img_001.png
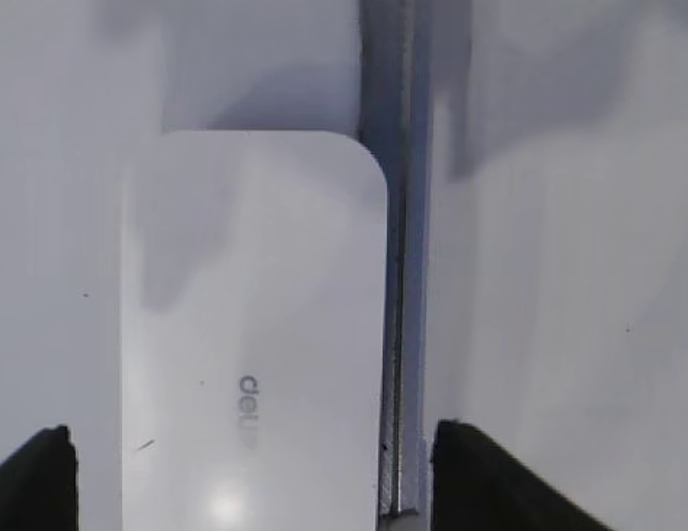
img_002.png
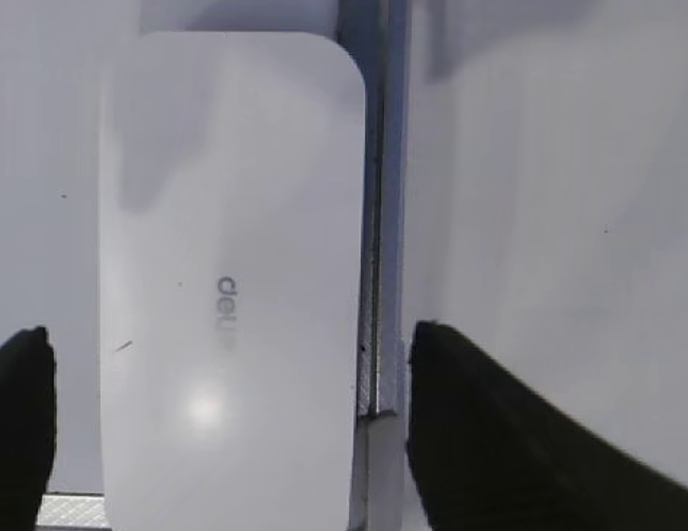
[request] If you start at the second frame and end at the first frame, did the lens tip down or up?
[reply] up
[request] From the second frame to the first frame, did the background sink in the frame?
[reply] yes
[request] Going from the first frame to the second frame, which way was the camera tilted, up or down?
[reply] down
